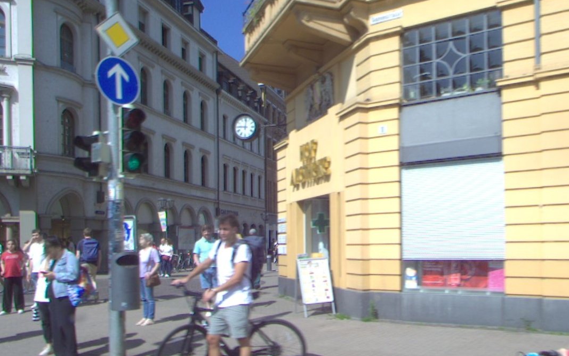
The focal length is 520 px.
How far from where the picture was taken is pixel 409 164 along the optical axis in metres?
9.25

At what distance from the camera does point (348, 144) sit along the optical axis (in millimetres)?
10195

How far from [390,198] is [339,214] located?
1.47 metres

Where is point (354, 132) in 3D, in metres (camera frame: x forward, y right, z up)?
(9.90, 1.34, 0.82)

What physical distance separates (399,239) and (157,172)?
1021 inches

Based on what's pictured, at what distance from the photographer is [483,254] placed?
8350 mm

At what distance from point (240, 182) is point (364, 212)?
36487 mm

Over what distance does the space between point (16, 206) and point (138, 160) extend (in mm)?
19902

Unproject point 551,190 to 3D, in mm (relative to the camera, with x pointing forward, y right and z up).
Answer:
(7631, 4061, -167)

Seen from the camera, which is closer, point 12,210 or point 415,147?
point 415,147

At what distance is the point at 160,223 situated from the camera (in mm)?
33118

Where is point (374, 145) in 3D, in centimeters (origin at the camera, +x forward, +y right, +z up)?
(965, 166, 58)

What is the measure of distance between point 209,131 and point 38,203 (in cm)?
1730

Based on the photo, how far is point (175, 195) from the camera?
115 ft

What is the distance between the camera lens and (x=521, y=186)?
7981 millimetres

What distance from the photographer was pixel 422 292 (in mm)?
8923

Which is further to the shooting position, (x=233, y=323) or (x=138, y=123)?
(x=138, y=123)

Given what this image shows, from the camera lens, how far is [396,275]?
30.1 feet

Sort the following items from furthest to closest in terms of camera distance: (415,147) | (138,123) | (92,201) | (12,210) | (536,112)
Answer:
1. (92,201)
2. (12,210)
3. (415,147)
4. (536,112)
5. (138,123)

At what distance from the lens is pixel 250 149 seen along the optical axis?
48.3 m

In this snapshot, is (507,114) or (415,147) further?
(415,147)

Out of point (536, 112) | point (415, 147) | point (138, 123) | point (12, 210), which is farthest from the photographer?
point (12, 210)

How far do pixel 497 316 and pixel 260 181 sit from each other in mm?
43632
